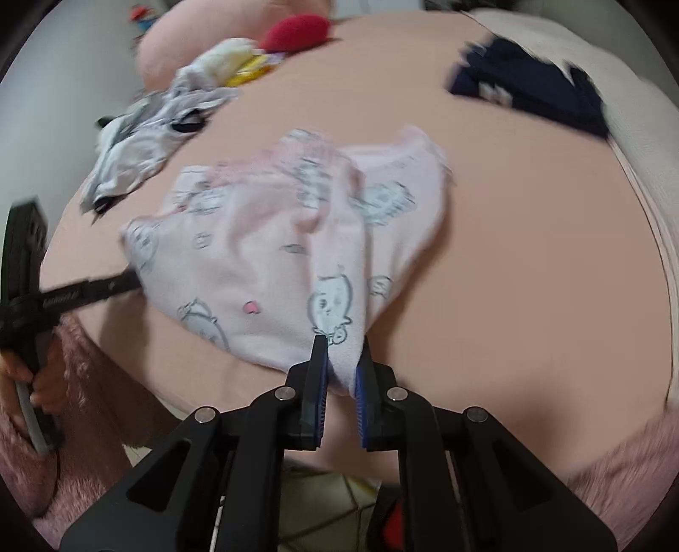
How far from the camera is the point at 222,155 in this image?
0.925 feet

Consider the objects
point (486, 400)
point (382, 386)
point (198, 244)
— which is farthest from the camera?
point (198, 244)

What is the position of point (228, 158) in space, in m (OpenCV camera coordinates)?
(-0.131, -0.146, 0.274)

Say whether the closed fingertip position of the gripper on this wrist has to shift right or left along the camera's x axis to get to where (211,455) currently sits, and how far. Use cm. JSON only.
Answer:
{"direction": "left", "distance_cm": 3.5}

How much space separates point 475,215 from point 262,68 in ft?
1.842

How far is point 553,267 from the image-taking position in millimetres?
131

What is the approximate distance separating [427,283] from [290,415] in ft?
0.371

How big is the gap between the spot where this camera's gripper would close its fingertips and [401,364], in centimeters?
3.6

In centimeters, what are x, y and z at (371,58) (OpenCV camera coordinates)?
(6.1, -39.1, 33.9)

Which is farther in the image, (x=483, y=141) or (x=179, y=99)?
(x=179, y=99)

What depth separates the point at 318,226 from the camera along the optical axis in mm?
157

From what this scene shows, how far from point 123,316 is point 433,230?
303 mm

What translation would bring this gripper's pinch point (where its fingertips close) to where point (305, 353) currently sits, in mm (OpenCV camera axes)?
(-17, 2, 2)

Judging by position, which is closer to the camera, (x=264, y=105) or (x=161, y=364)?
(x=161, y=364)

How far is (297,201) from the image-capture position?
16.7cm

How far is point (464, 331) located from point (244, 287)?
0.414ft

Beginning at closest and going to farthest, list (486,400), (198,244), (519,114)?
1. (486,400)
2. (198,244)
3. (519,114)

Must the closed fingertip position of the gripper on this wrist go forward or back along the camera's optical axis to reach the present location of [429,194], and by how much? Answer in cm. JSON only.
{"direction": "forward", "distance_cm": 3.3}

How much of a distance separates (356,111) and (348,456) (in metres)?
0.318

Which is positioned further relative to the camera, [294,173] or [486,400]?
[294,173]

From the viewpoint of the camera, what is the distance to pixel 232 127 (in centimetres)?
31.8

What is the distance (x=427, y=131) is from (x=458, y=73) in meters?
0.131

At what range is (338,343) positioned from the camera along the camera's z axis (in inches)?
4.44

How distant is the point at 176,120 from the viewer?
0.327m

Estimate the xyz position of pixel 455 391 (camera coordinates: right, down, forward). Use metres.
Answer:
(0.064, 0.061, 0.121)

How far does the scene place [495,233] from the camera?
15.3 centimetres

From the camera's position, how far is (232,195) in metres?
0.167
